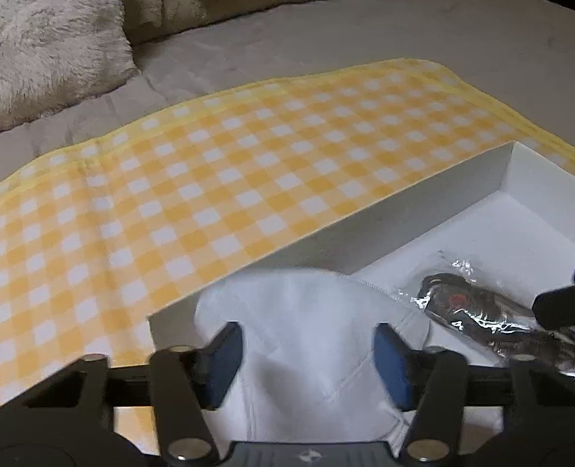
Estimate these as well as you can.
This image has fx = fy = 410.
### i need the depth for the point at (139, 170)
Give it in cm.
38.1

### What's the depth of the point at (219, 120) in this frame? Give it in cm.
43.1

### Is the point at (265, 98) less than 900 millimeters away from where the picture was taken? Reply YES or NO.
YES

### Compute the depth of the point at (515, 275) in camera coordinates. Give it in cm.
26.3

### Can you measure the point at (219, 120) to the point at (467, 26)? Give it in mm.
616

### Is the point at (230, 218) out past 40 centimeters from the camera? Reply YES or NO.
NO

